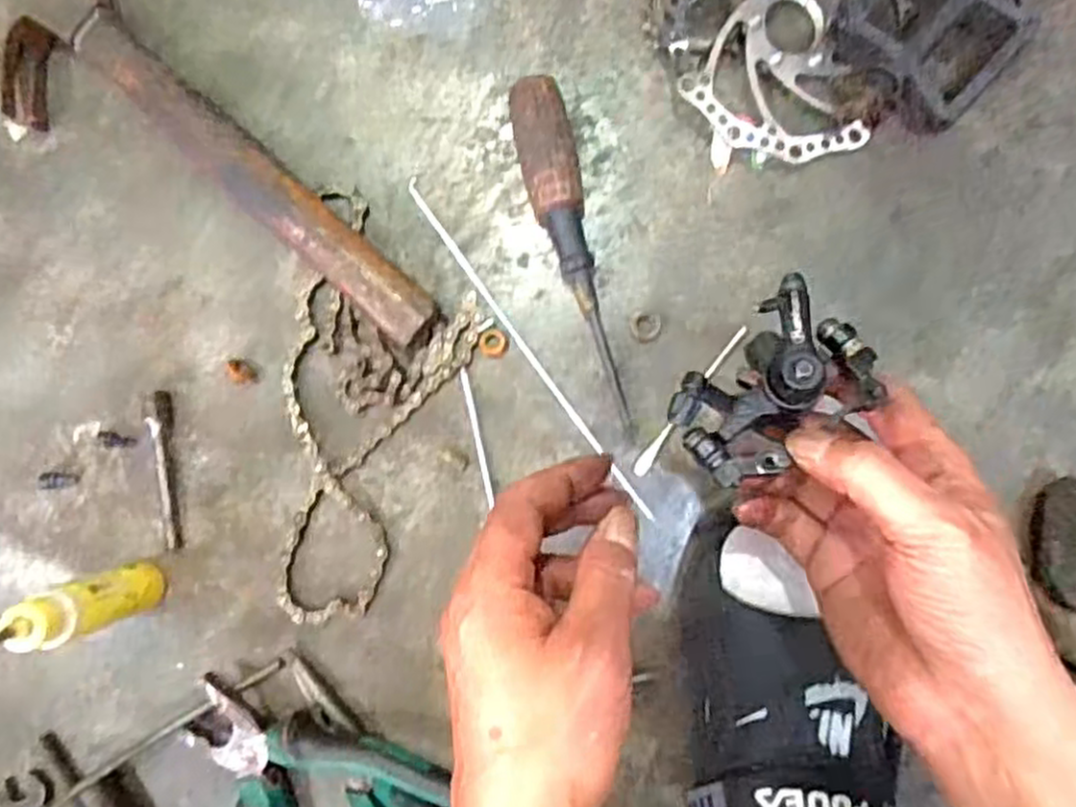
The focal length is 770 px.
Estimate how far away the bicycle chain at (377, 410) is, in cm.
45.2
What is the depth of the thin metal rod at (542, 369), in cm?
45.6
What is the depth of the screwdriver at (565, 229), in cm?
43.9
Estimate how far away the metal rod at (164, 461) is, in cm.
45.8
